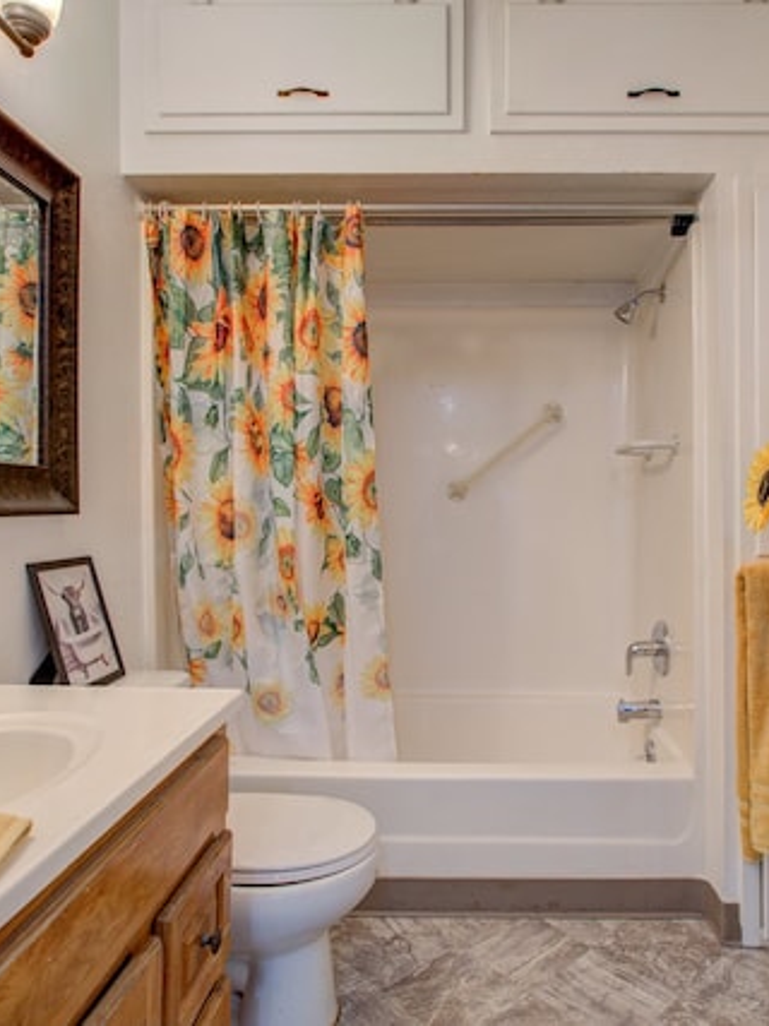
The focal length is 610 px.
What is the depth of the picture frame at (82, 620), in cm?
130.9
